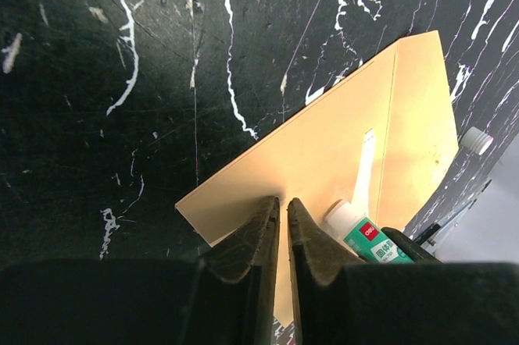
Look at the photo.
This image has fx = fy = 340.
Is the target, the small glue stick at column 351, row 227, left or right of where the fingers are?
From what I can see, right.

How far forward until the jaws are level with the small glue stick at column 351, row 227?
About 11 mm along the axis.

